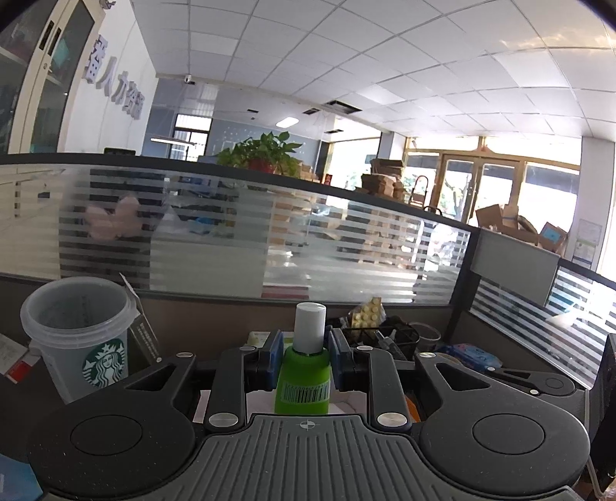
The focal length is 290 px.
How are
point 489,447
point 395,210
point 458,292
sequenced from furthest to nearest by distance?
point 458,292 → point 395,210 → point 489,447

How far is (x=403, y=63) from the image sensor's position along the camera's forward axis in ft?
7.686

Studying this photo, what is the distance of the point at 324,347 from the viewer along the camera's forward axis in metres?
0.134

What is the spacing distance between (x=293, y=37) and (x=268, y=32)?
26.5 centimetres

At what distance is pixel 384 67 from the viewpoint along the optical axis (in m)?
2.584

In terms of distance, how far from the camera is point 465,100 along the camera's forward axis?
8.982ft

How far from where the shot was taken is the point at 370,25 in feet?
5.872

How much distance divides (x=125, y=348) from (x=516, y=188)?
15.048 feet

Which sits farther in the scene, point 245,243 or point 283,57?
point 283,57

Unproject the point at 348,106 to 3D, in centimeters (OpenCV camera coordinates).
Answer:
(68.3, -274.5, 438.4)

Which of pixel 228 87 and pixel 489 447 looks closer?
pixel 489 447

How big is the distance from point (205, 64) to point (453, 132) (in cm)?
409.4

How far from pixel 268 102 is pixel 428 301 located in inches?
199.75

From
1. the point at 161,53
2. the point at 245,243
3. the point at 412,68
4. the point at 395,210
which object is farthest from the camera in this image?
the point at 161,53

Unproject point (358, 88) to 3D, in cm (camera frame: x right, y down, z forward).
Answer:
(70.2, -250.8, 346.8)

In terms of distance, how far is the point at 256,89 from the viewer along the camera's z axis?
4.178 m

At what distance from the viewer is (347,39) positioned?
212.5cm

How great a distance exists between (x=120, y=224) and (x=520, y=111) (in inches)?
150.07

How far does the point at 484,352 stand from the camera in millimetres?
576

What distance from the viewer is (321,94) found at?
4.072 meters

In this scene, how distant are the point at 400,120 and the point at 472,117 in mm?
1510

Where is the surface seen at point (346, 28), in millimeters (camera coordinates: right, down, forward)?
(337, -2140, 1918)

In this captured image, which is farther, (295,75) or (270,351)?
(295,75)
